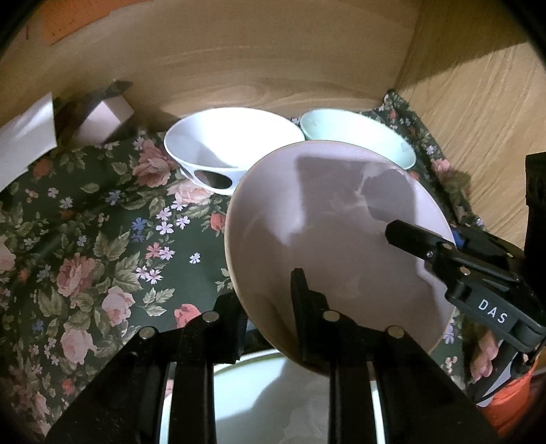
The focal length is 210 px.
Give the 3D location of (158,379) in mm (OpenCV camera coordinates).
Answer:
(-40, 55, 51)

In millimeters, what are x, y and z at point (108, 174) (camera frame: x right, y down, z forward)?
(-156, -45, 153)

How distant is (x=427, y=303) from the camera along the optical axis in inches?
4.43

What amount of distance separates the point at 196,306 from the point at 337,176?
0.487ft

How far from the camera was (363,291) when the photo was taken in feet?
0.469

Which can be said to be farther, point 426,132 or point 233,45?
point 426,132

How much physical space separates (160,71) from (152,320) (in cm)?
25.9

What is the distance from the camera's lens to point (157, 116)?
0.726ft

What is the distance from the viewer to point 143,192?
7.76 inches

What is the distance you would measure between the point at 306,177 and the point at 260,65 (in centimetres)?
18.3

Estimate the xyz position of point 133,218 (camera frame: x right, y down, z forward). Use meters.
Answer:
(-0.139, -0.003, 0.178)

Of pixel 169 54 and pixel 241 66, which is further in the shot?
pixel 241 66

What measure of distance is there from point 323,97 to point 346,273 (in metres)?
0.275

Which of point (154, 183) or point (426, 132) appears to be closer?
point (154, 183)

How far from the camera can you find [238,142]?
251mm

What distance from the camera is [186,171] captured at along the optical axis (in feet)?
0.580

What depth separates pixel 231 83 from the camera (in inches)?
8.95

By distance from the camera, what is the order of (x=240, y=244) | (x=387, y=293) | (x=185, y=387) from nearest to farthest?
(x=185, y=387) < (x=240, y=244) < (x=387, y=293)

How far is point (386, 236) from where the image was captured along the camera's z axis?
15.0 centimetres

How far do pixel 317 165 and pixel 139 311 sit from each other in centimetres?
18.3

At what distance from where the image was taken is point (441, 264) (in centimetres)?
10.0

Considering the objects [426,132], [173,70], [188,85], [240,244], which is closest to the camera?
[240,244]
